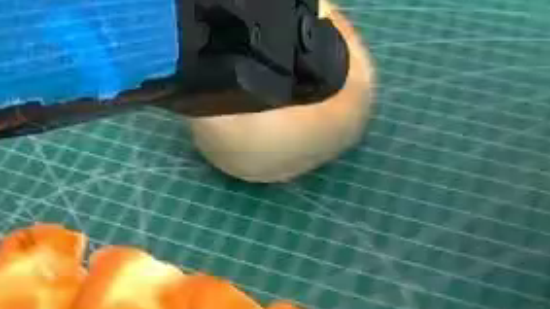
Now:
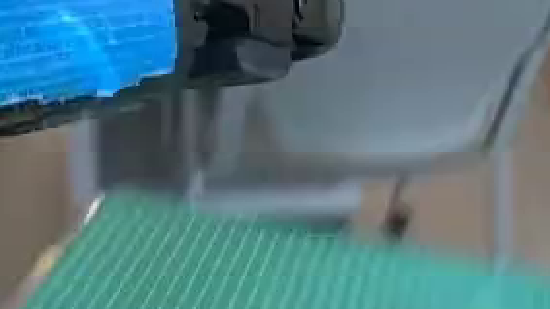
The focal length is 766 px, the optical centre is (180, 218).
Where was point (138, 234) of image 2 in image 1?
out of view
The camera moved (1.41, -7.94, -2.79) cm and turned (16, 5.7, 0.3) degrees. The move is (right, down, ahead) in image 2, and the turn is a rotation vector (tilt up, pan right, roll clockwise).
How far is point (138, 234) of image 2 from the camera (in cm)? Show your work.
In image 1: out of view, so can't triangulate
Estimated depth ≈ 50.3 cm
